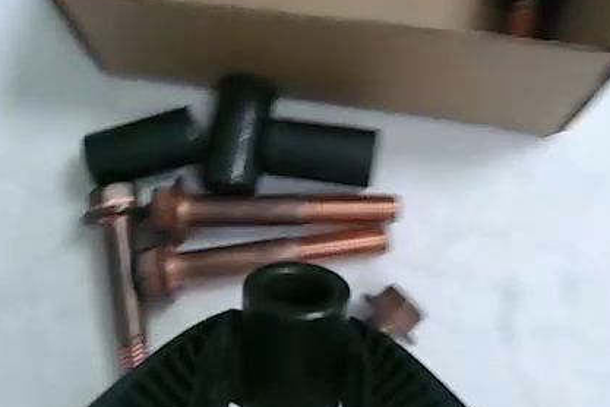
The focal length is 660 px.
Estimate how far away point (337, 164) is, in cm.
20.6
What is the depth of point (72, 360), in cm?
21.2
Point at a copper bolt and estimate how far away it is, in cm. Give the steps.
Pixel: (111, 207)
Edges: (108, 185), (120, 362)
Apparent span = √((120 - 108)² + (362 - 185)²) = 177 px
Real span ≈ 5.6 cm
Depth = focal length · real span / apparent span = 660 · 5.6 / 177 = 20.9 cm
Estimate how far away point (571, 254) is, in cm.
20.9
